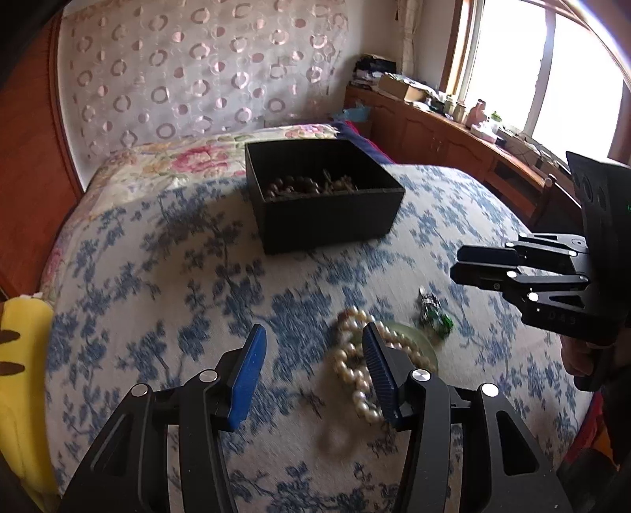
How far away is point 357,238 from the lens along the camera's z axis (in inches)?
8.89

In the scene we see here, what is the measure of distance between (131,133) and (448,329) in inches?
87.11

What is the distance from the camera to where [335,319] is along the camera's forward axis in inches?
6.83

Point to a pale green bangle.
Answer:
[424,347]

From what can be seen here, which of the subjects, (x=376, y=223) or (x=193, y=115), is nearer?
(x=376, y=223)

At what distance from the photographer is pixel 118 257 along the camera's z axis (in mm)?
186

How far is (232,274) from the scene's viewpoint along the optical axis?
0.19 metres

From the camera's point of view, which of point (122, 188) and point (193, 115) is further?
point (193, 115)

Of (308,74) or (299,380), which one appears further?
(308,74)

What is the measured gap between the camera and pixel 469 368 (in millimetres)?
152

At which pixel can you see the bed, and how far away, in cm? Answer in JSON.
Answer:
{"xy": [157, 276], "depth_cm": 17.8}

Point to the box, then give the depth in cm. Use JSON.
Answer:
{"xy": [323, 197], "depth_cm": 17.4}

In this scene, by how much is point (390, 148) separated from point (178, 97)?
1692 millimetres

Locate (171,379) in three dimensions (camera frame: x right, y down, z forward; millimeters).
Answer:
(-94, 73, 127)

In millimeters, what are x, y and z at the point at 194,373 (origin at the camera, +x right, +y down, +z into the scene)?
(-79, 68, 133)

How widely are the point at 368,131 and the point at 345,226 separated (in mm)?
1880

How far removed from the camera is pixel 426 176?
14.11 inches

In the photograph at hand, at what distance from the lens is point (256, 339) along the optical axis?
10.3 cm

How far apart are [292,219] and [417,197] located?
0.694 ft

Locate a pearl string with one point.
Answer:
[356, 370]

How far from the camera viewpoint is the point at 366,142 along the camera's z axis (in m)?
1.17
